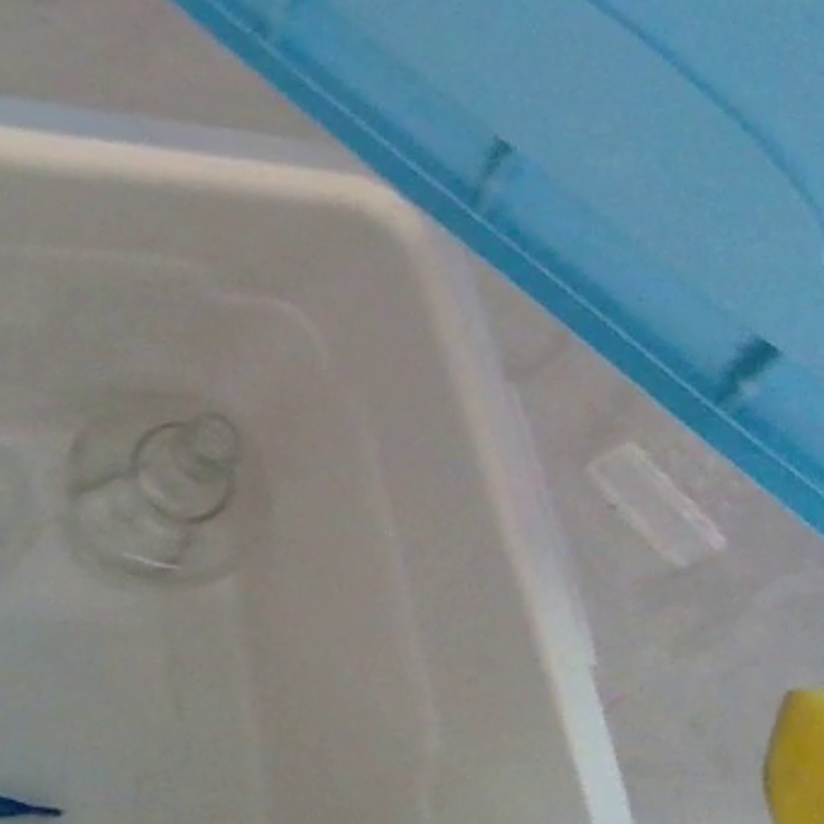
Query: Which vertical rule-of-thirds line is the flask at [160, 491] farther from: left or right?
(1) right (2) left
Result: 1
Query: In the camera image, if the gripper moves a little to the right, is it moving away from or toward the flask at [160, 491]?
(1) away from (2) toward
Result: 1
